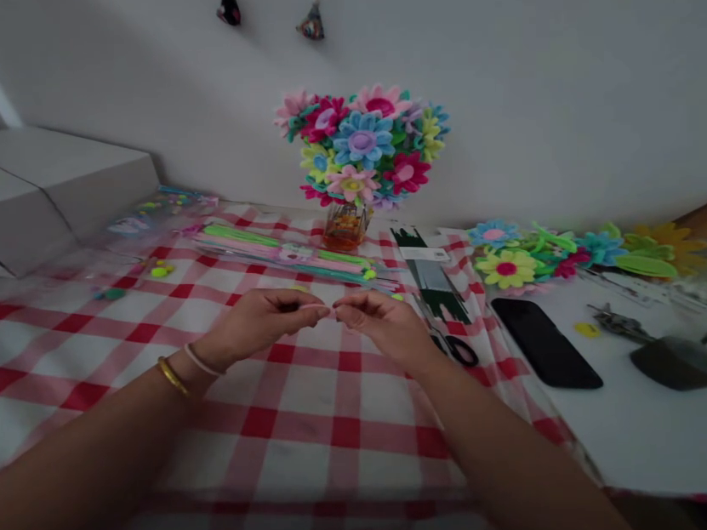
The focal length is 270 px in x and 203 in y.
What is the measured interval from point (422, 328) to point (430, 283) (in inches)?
9.90

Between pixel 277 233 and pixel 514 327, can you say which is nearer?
pixel 514 327

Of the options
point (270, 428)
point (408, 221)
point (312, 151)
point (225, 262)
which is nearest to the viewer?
point (270, 428)

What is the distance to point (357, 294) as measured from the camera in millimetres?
288

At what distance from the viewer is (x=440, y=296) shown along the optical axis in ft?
1.608

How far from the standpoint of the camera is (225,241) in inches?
17.69

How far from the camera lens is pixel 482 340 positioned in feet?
1.330

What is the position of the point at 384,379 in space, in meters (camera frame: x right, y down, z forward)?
(0.035, 0.177, 0.331)

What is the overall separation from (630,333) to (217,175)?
0.876m

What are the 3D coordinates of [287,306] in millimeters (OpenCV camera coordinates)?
(-71, 58, 282)

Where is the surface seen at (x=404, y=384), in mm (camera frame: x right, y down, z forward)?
(58, 184, 329)

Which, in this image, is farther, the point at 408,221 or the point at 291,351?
the point at 408,221

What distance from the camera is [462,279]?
1.768 ft

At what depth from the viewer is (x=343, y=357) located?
345 mm

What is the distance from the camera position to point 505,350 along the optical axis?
0.407m

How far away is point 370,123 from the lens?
302 mm

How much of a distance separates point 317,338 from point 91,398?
0.230 m

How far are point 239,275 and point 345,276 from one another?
174mm

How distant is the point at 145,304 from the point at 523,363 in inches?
20.63

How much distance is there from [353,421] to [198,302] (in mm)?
269

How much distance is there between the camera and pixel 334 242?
1.708 feet

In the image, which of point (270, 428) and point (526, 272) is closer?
point (270, 428)

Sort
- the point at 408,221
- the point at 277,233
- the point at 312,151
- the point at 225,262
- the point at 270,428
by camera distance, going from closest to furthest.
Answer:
the point at 270,428, the point at 312,151, the point at 225,262, the point at 277,233, the point at 408,221
